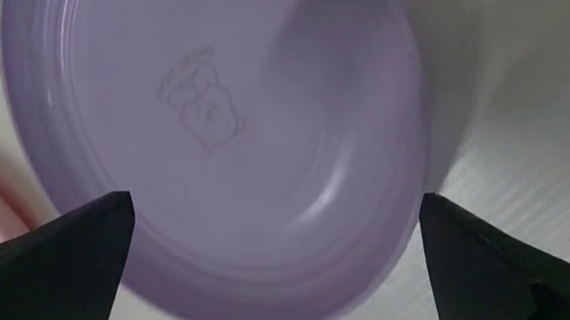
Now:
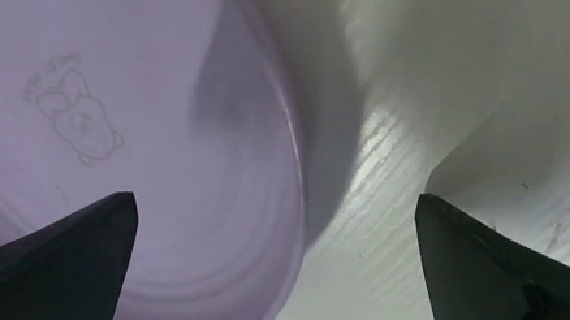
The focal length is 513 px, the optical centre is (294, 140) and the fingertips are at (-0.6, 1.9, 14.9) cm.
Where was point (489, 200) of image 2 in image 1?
out of view
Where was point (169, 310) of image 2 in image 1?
[261, 289]
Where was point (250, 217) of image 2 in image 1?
[358, 195]
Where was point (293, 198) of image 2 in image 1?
[406, 172]
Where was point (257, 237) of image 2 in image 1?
[361, 214]
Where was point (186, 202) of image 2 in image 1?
[296, 181]
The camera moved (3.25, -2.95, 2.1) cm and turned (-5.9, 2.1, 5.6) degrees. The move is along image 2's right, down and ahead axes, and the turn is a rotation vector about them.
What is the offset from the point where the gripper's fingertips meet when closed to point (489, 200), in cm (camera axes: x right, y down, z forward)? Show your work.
In image 1: out of view, so can't triangulate
Estimated depth ≈ 14.3 cm
Right of the camera = (x − centre x) × depth / focal length = (489 − 294) × 14.3 / 513 = 5.4 cm
Down from the camera = (y − centre y) × depth / focal length = (200 − 140) × 14.3 / 513 = 1.7 cm
Offset = (right, down, depth) − fingertips = (5.4, 1.7, 14.3) − (-0.6, 1.9, 14.9) = (6.0, -0.2, -0.6) cm
If I closed now, would that point be between the fingertips? no
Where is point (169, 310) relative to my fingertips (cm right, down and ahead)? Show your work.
In image 1: (261, 289)
Lens distortion: small
Without the rotation = (261, 289) rotated by (5.9, -2.1, -5.6) degrees = (255, 237)
Disparity in x = 255 − 169 = 86 px
Pixels from centre = 255 − 294 = -39 px
Depth = (focal length × move right − pixels from centre × move ahead) / disparity = (513 × 3.25 − (-39) × 2.1) / 86 = (1667.25 − (-81.9)) / 86 = 1749.15 / 86 = 20.3 cm
Right of the camera = (x − centre x) × depth / focal length = (169 − 294) × 20.3 / 513 = -4.9 cm
Down from the camera = (y − centre y) × depth / focal length = (310 − 140) × 20.3 / 513 = 6.7 cm
Offset = (right, down, depth) − fingertips = (-4.9, 6.7, 20.3) − (-0.6, 1.9, 14.9) = (-4.3, 4.8, 5.4) cm
If I closed now, would that point be between the fingertips? no
